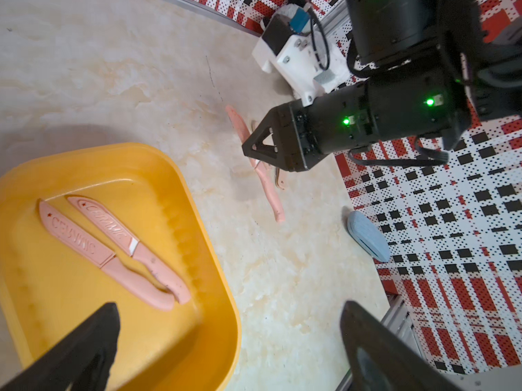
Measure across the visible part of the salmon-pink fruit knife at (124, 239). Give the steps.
Actual size: about 16.9 cm
Edges: (78, 196), (189, 299)
Size in the image = sqrt((189 - 78)^2 + (299 - 196)^2) = 151 px
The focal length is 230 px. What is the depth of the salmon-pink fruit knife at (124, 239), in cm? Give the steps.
Depth = focal length * actual size / size in the image = 230 * 16.9 / 151 = 25.7 cm
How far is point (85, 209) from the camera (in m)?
0.250
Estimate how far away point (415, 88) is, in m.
0.176
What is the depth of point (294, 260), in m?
0.420
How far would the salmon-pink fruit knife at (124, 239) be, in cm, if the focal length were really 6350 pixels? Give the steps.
Depth = focal length * actual size / size in the image = 6350 * 16.9 / 151 = 710.7 cm
